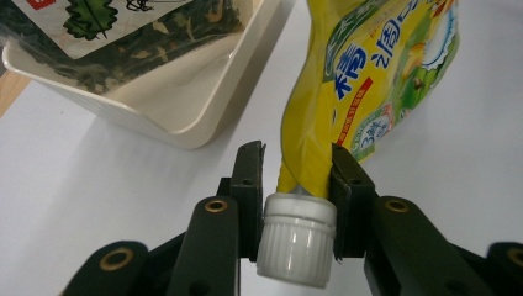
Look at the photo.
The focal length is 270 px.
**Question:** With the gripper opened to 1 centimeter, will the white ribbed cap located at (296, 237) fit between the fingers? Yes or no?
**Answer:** no

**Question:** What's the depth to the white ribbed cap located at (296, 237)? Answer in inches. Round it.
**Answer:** approx. 3 inches

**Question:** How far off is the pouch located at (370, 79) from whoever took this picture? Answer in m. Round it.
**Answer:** approx. 0.13 meters

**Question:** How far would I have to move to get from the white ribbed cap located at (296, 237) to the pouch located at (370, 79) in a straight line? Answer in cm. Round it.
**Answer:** approx. 9 centimeters

